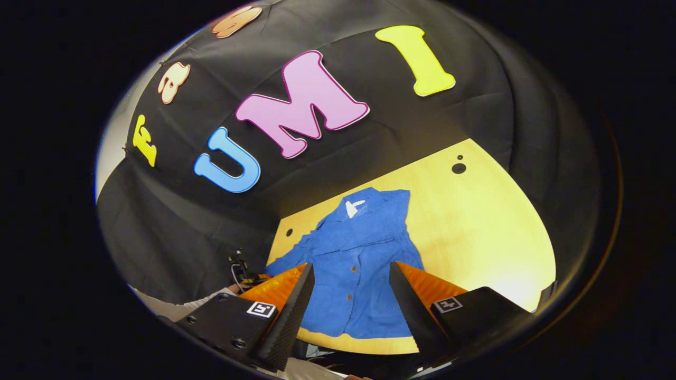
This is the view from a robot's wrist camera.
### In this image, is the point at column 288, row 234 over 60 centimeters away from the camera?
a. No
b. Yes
b.

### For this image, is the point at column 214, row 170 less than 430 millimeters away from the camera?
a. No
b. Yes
a.

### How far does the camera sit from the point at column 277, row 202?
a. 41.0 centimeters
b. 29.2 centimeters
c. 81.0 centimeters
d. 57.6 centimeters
c.

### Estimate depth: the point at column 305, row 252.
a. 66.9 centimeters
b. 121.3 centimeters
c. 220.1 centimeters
a.

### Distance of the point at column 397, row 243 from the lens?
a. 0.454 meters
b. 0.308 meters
a.

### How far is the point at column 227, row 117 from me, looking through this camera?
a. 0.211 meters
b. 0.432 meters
b.

